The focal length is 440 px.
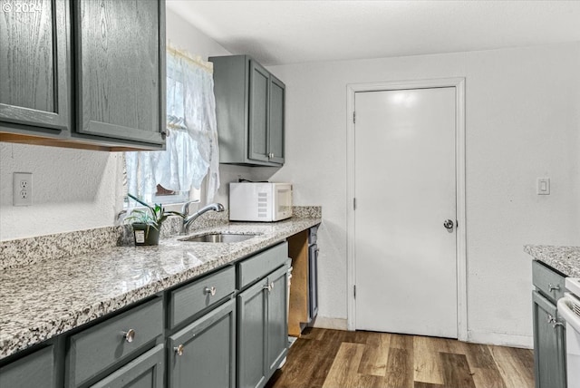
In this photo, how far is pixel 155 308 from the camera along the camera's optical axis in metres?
1.36

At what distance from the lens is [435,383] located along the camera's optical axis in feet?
8.71

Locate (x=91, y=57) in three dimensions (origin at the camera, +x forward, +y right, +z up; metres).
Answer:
(1.44, -0.65, 0.44)

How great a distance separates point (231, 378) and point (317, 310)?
1.88 metres

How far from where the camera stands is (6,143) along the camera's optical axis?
1550 mm

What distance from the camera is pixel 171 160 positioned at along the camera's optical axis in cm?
247

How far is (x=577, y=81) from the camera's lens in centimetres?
321

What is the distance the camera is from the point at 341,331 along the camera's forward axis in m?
3.64

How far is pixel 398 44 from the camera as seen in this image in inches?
128

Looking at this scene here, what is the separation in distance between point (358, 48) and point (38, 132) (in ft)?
8.52

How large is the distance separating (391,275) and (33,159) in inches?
108

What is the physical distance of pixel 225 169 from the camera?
334 centimetres

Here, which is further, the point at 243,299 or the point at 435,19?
the point at 435,19

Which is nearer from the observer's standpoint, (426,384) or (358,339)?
(426,384)

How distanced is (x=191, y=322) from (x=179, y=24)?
6.17ft

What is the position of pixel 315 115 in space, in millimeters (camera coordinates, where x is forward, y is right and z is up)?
(3734, 218, 662)

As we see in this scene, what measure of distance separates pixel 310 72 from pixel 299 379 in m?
2.40

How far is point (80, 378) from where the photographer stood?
104 cm

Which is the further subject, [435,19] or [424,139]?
[424,139]

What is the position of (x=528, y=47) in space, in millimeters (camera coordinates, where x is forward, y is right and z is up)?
(3279, 1770, 1085)

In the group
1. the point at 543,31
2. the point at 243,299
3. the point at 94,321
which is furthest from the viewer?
the point at 543,31

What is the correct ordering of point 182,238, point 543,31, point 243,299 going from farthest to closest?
1. point 543,31
2. point 182,238
3. point 243,299

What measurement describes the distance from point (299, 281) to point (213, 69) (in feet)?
5.52
